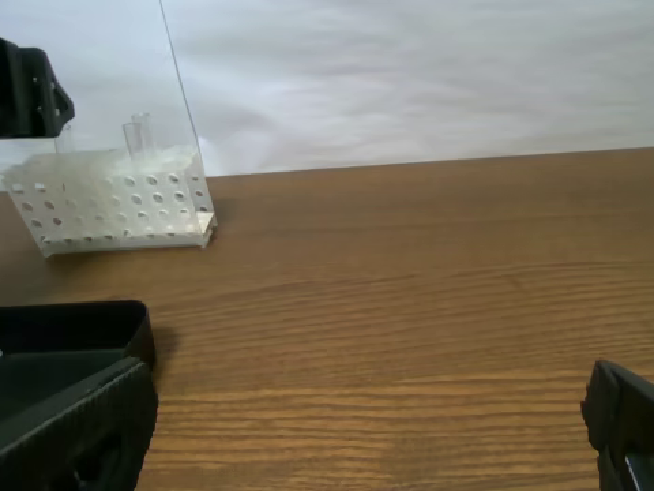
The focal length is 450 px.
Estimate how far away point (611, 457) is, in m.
0.089
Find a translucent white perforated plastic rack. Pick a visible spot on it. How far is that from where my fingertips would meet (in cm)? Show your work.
Where the fingertips would meet: pixel (369, 387), depth ≈ 9.9 cm
Translucent white perforated plastic rack: pixel (102, 199), depth ≈ 44.4 cm
Ahead = object depth − fingertip depth = 44.4 − 9.9 = 34.5 cm
Right of the fingertips ≈ -26.6 cm
Down from the fingertips ≈ -8.1 cm
Straight-line distance = √(ahead² + right² + down²) = √(34.5² + (-26.6)² + (-8.1)²) = 44.3 cm
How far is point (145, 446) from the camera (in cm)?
9.5
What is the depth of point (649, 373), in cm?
30.7
